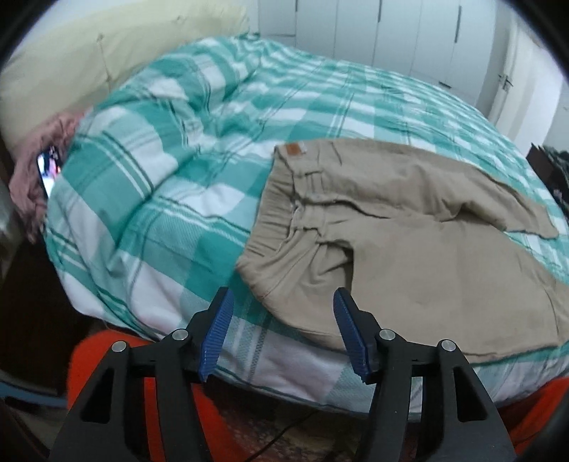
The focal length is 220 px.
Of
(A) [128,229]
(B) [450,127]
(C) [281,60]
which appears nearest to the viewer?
(A) [128,229]

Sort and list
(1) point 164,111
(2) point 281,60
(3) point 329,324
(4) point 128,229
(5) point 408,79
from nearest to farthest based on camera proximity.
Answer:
1. (3) point 329,324
2. (4) point 128,229
3. (1) point 164,111
4. (2) point 281,60
5. (5) point 408,79

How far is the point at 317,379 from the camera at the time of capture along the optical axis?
0.167 meters

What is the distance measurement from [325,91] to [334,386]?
773 millimetres

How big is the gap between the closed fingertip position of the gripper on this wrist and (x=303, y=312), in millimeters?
57

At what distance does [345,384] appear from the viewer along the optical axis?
0.161 m

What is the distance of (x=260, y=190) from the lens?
0.310 metres

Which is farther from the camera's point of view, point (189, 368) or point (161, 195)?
point (161, 195)

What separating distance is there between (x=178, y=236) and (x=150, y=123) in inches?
9.29

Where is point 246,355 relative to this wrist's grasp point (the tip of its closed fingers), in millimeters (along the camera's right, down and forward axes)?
(-33, 78, 52)

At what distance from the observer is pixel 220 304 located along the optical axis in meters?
0.098

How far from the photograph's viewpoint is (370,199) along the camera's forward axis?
29.0 centimetres

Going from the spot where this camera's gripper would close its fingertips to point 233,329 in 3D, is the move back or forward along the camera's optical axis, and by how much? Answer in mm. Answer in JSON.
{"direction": "forward", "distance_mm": 55}

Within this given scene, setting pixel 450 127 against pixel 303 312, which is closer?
pixel 303 312

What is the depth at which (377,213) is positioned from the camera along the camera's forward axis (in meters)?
0.277

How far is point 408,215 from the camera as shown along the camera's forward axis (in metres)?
0.276

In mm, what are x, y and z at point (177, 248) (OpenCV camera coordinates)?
(-113, 14, 219)

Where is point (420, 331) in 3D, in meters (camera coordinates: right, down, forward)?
(0.130, 0.090, 0.162)

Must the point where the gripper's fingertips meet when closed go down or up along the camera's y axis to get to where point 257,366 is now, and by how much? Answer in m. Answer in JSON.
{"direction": "down", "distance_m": 0.090}

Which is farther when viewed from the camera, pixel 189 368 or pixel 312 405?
pixel 312 405

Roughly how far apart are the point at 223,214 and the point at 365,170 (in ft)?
0.769

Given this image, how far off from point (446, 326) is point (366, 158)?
0.306 m

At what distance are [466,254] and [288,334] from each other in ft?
0.894

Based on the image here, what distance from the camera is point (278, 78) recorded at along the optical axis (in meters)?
0.699

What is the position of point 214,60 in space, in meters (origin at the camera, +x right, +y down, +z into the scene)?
(-0.192, -0.502, 0.459)

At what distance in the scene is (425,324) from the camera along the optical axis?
0.167m

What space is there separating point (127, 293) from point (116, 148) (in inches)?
8.05
